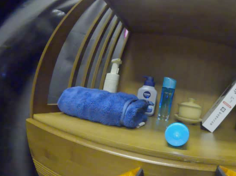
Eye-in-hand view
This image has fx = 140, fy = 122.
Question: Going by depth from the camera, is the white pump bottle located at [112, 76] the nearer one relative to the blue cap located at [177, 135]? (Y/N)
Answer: N

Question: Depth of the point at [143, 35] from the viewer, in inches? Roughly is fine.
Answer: Its depth is about 21 in.

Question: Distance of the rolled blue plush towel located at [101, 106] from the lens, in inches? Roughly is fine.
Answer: 9 in.

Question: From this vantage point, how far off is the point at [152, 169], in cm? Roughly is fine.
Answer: Roughly 12 cm.

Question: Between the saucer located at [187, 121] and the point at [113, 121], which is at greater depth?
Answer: That would be the saucer located at [187, 121].

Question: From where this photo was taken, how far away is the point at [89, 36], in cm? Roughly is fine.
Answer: The point at [89, 36] sits about 34 cm away.

